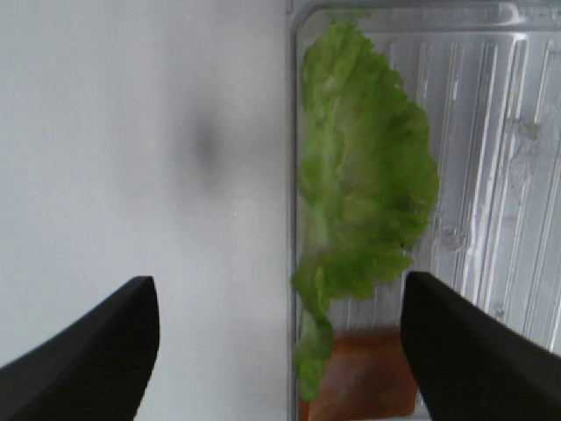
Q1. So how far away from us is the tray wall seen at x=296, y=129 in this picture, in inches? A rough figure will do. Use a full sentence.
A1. The tray wall seen at x=296, y=129 has a depth from the camera of 7 in.

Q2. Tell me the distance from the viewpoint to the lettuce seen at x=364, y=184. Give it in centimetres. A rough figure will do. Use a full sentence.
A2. The lettuce seen at x=364, y=184 is at a depth of 17 cm.

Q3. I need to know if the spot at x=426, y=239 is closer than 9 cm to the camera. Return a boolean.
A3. false

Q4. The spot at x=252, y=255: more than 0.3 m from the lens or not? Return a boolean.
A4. false

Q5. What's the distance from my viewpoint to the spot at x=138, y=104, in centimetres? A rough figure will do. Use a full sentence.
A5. The depth of the spot at x=138, y=104 is 17 cm.

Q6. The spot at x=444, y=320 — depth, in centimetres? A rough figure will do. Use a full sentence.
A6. The spot at x=444, y=320 sits 9 cm from the camera.

